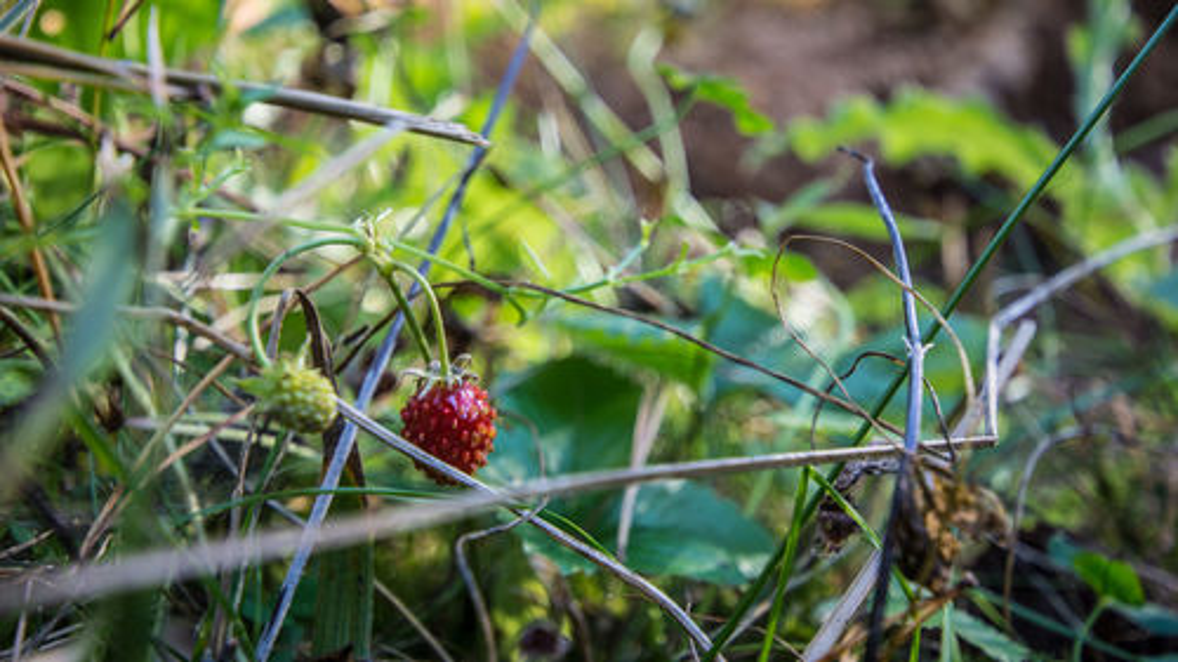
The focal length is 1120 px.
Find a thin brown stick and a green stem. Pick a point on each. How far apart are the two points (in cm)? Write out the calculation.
Thin brown stick: at (689, 338), depth ≈ 15.4 cm
Green stem: at (785, 566), depth ≈ 13.7 cm
Difference across the image ≈ 2.9 cm
Depth difference = 15.4 - 13.7 = 1.7 cm
Distance = √(difference across the image² + depth difference²) = √(2.9² + 1.7²) = 3.4 cm
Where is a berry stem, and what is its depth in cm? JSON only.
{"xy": [267, 276], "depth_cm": 13.3}
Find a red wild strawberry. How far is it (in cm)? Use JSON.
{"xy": [451, 425], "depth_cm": 14.3}
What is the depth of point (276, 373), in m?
0.125
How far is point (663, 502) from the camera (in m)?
0.208
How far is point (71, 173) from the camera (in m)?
0.208
